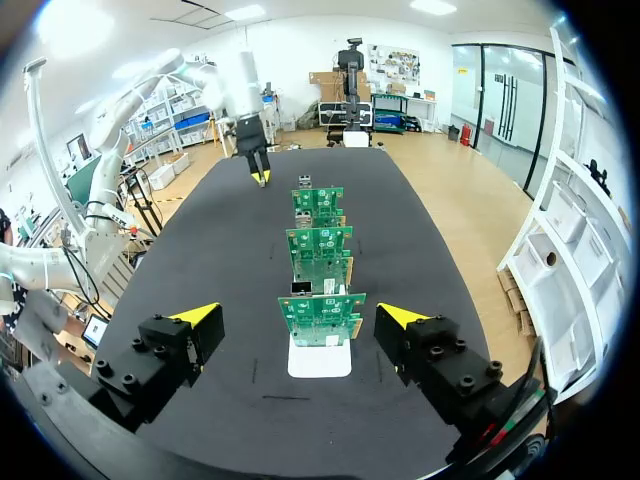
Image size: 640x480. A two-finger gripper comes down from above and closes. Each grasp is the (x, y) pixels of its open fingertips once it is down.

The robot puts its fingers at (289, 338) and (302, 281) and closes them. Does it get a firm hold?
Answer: Yes

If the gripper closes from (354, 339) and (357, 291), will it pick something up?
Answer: Yes

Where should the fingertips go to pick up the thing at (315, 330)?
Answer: [[273, 315], [371, 303]]

